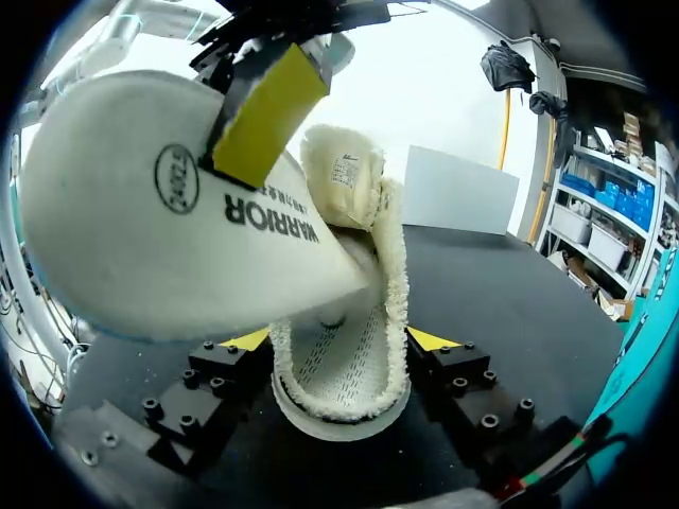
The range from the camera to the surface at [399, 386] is 8 centimeters.
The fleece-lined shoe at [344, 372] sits 10 centimeters from the camera.
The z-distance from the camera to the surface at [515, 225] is 165 centimeters.
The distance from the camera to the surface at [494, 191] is 37 centimeters.
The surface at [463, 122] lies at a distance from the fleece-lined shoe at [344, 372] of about 182 centimeters.
